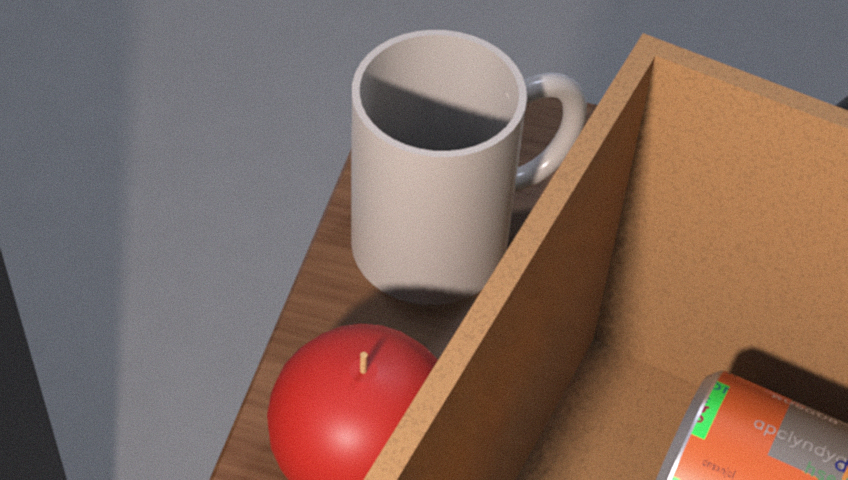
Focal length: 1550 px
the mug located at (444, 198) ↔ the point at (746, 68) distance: 1.423m
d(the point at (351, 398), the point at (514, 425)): 0.059m
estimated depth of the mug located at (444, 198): 0.603m
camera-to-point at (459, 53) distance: 0.631m
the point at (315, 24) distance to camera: 1.973m
